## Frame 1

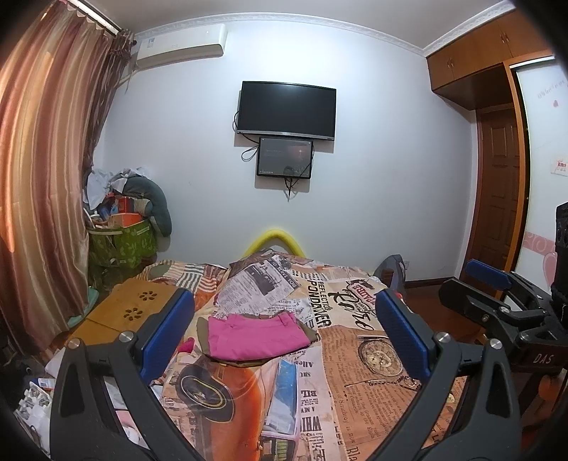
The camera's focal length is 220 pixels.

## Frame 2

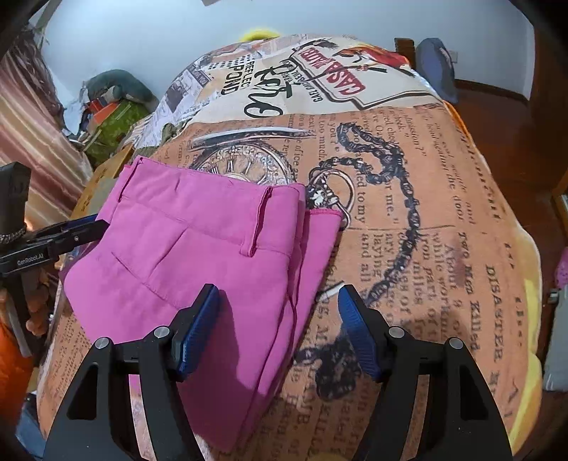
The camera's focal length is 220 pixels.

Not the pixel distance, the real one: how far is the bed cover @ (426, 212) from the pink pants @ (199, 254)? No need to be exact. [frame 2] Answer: In the real scene, the bed cover @ (426, 212) and the pink pants @ (199, 254) are separated by 16 cm, point to point.
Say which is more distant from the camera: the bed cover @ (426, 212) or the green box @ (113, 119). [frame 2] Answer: Ranking the bed cover @ (426, 212) and the green box @ (113, 119) by depth, the farther comes out as the green box.
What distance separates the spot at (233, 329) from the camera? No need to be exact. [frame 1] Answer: The depth of the spot at (233, 329) is 55 cm.
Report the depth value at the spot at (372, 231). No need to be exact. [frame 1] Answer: The camera depth at the spot at (372, 231) is 178 cm.
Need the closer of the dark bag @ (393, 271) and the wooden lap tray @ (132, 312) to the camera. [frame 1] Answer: Between the dark bag @ (393, 271) and the wooden lap tray @ (132, 312), the one more in the foreground is the wooden lap tray.
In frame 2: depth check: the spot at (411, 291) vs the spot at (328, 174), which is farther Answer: Ranking the spot at (411, 291) and the spot at (328, 174) by depth, the farther comes out as the spot at (328, 174).
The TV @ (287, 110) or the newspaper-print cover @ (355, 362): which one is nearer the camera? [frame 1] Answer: Of the TV @ (287, 110) and the newspaper-print cover @ (355, 362), nearest the camera position is the newspaper-print cover.
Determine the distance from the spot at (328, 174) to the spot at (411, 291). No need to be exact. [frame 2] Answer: A straight line from the spot at (328, 174) to the spot at (411, 291) would be 11 cm long.
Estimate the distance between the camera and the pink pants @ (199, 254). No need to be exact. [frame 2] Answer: From where the picture was taken, the pink pants @ (199, 254) are about 13 cm away.
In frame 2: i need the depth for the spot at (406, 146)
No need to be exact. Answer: Seen from the camera, the spot at (406, 146) lies at a depth of 15 cm.
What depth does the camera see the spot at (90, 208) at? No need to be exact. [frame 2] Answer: The spot at (90, 208) is at a depth of 39 cm.
